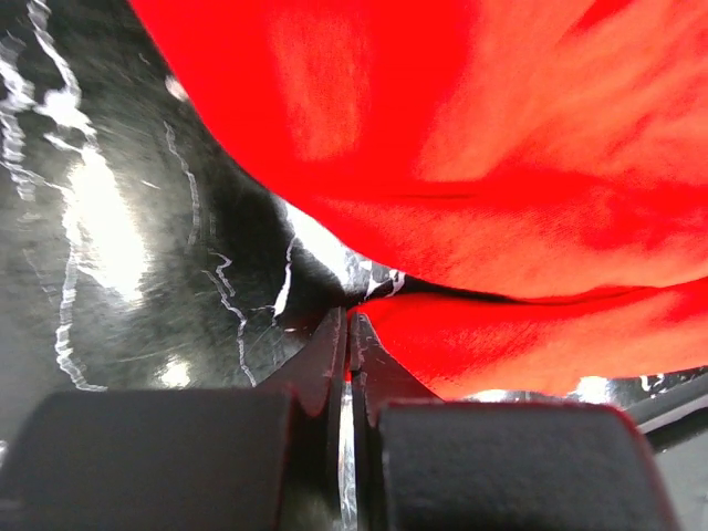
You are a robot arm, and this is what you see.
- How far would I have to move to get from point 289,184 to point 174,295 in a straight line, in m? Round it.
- About 0.06 m, straight-line.
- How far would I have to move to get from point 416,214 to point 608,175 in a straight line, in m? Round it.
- About 0.08 m, straight-line.
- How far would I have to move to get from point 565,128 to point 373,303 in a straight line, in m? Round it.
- About 0.09 m, straight-line.
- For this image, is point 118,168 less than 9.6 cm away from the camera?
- no
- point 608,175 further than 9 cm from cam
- yes
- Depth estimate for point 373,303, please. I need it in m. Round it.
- It's 0.16 m away.
